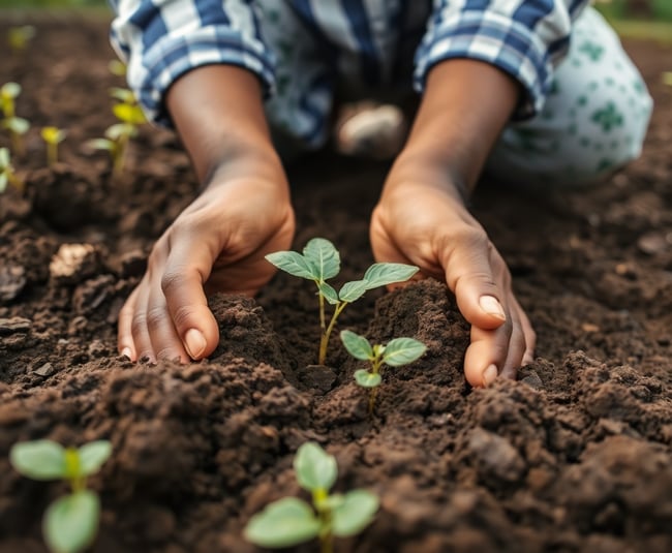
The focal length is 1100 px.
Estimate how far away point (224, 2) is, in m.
0.857
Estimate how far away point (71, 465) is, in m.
0.514
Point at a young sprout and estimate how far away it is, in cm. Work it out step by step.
Position in the image: (329, 268)
Endpoints: (266, 257), (407, 279)
Apparent size = sqrt((407 - 266)^2 + (279 - 257)^2) = 143 px
True size: about 8.5 cm
Distance = focal length * true size / apparent size = 1100 * 8.5 / 143 = 65.4 cm
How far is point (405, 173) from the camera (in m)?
0.771
